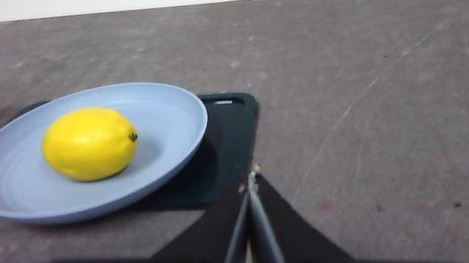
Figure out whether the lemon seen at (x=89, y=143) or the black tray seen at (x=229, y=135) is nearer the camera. Pretty sure it's the lemon.
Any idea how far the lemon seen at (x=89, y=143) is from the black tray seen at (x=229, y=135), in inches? 4.9 in
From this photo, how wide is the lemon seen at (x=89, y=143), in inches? Something like 2.9 in.
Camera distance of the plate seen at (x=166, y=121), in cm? I'd estimate 38.8 cm.
